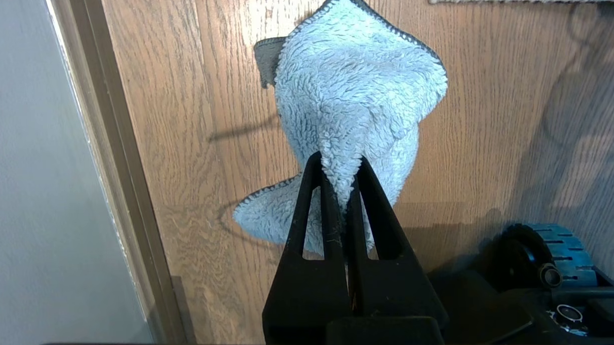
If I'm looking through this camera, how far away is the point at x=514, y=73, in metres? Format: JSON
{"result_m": 0.450}
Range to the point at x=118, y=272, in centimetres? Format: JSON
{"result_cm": 47.6}
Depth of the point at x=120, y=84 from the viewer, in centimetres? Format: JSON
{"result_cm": 45.6}
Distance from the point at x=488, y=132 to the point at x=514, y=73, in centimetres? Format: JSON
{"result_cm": 8.8}
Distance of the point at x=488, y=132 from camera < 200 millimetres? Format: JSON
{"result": false}
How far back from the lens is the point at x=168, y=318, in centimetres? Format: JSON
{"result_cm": 59.7}
